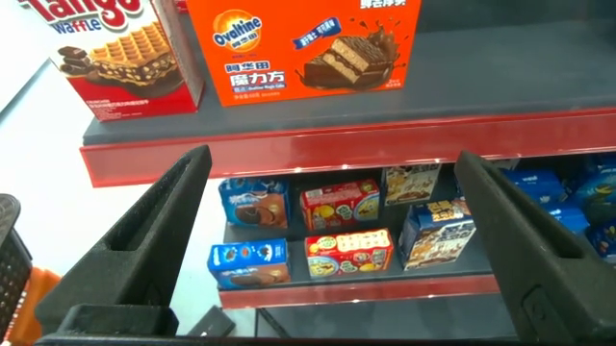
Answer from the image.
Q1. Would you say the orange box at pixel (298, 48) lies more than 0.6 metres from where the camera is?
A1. no

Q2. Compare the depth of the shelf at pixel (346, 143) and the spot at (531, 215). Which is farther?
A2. shelf at pixel (346, 143)

